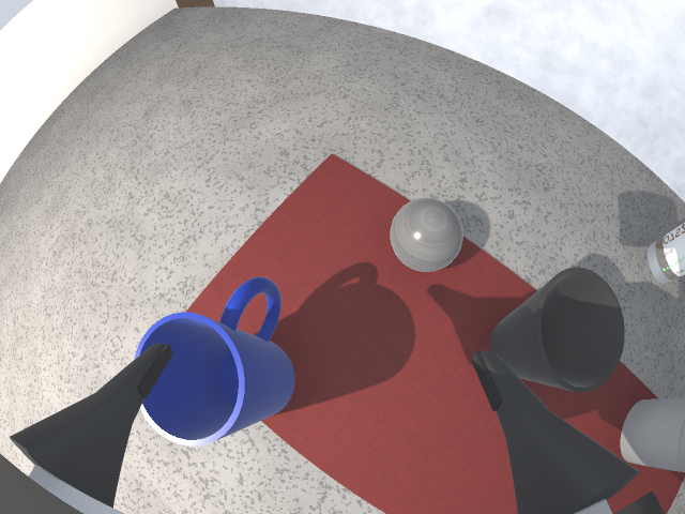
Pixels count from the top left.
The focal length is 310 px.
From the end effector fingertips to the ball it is 0.14 meters.
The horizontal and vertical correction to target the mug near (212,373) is 0.09 meters left and 0.10 meters down.
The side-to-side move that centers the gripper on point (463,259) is 0.11 meters right.
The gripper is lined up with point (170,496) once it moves 0.15 meters left and 0.21 meters down.
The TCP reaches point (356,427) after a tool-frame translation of 0.02 meters right, 0.13 meters down and 0.06 meters forward.
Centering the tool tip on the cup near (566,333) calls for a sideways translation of 0.18 meters right.
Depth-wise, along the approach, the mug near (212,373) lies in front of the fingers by 0.08 meters.
